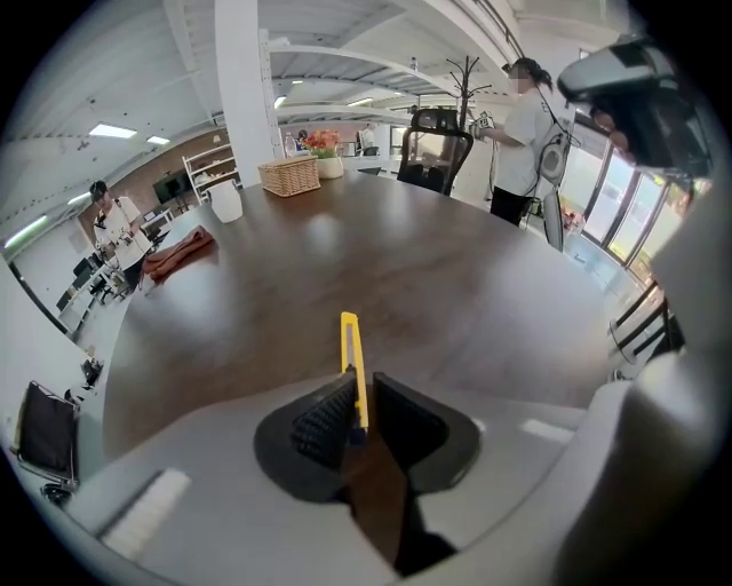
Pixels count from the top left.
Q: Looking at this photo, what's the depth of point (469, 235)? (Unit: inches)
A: approximately 10.3 in
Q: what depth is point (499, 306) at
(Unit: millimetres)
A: approximately 158 mm
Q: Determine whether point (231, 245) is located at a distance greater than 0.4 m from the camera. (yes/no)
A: no
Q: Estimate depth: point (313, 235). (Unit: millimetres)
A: approximately 258 mm
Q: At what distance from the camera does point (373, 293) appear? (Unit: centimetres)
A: approximately 17.2 cm
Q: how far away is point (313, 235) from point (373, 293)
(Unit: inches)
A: approximately 6.0 in
